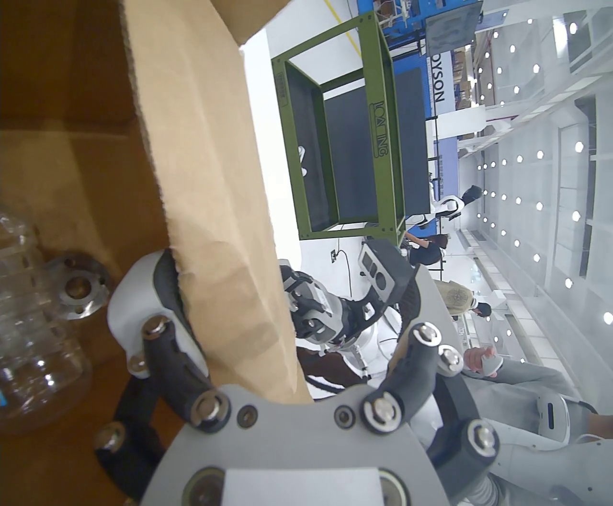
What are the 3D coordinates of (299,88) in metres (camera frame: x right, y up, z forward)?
(0.005, 0.724, 0.970)

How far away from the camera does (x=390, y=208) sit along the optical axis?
75.6cm

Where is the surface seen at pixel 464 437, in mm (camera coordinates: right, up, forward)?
(47, -52, 60)

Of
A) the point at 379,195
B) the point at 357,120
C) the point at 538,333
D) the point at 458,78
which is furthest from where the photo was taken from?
the point at 458,78

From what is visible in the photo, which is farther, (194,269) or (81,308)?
(81,308)

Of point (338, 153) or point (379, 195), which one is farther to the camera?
point (338, 153)

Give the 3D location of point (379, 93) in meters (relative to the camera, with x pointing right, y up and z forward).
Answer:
(0.245, 0.492, 0.673)

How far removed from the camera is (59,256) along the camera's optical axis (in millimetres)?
181

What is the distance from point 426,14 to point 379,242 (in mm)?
4015

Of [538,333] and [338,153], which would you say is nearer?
[338,153]

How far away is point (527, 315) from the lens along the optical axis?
363.4 cm

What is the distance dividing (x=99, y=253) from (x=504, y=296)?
565.2cm

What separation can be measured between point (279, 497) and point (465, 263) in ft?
20.42

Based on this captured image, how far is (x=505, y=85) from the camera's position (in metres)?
4.16

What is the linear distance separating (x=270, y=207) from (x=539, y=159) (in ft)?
19.27

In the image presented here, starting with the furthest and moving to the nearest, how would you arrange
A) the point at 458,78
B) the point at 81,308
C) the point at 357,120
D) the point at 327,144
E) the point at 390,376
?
the point at 458,78 → the point at 357,120 → the point at 327,144 → the point at 81,308 → the point at 390,376

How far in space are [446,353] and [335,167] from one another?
54.59 inches

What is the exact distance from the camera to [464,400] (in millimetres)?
70

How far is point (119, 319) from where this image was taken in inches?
3.05

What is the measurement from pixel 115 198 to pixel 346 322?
0.29m

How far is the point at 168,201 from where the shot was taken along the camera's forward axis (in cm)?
7.9

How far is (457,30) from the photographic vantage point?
2525mm

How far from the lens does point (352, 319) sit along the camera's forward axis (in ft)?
0.97
